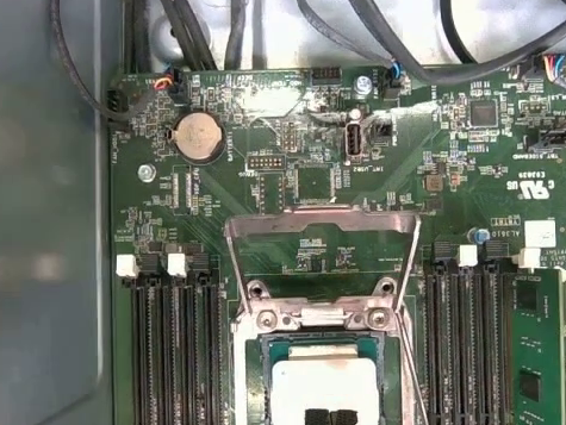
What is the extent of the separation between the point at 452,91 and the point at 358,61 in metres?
0.04

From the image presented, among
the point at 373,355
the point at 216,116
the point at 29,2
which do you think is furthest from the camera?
the point at 216,116

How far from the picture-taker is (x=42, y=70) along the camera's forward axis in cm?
16.6

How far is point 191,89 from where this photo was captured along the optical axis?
0.21 meters

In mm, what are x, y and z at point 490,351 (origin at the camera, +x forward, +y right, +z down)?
(189, 87, 58)

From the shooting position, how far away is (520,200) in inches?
7.81

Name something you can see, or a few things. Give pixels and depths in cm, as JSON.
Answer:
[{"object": "cpu cover", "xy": [319, 224], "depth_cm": 20.3}]

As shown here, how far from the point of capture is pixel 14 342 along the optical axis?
0.14 metres

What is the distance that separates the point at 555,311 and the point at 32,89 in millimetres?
194

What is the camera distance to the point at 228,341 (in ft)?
0.65

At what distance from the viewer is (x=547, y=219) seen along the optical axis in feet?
0.65

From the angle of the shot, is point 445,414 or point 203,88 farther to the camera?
point 203,88

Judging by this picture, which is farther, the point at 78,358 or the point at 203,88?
the point at 203,88

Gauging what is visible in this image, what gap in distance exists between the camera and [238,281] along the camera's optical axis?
0.651 ft

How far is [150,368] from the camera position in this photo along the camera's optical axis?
199 mm

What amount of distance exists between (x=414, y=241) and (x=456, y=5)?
114 millimetres

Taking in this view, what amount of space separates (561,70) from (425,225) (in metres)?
0.09

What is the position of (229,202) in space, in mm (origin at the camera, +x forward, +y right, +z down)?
(206, -23, -4)
